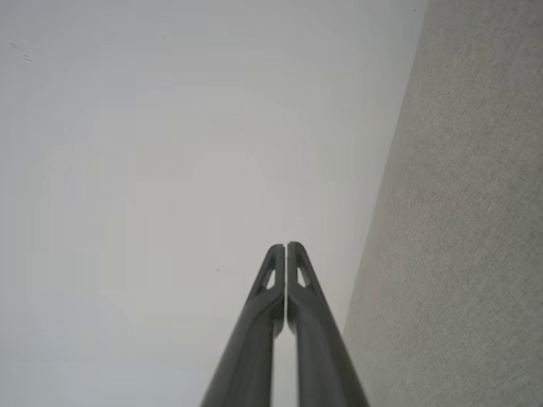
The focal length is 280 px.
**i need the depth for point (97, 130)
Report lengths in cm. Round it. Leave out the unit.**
51

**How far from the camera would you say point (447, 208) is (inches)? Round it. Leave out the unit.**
9

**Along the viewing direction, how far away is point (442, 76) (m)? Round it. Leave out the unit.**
0.25

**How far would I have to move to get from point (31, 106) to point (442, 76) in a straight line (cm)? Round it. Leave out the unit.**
62

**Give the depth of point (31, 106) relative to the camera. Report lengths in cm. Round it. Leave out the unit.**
49

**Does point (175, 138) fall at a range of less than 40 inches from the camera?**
yes

